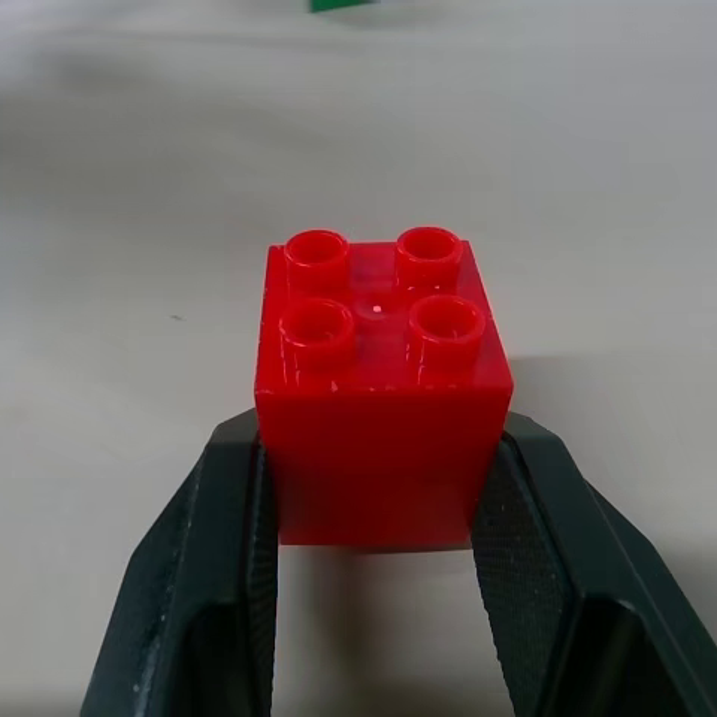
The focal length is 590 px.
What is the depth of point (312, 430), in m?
0.075
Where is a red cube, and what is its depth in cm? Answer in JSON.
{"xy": [384, 384], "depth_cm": 7.1}
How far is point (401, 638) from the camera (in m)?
0.086
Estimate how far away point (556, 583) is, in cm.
6.0
